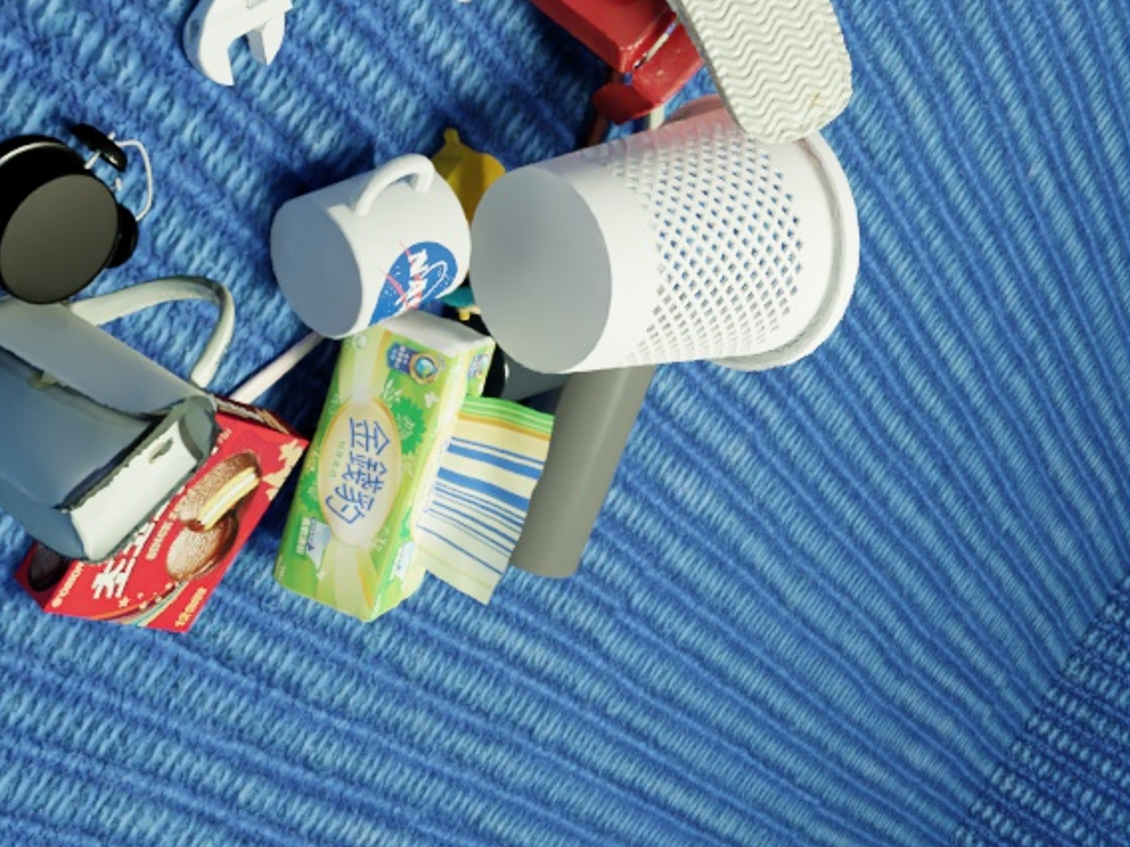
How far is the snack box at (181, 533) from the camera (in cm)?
115.4
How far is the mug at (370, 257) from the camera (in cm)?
114.0
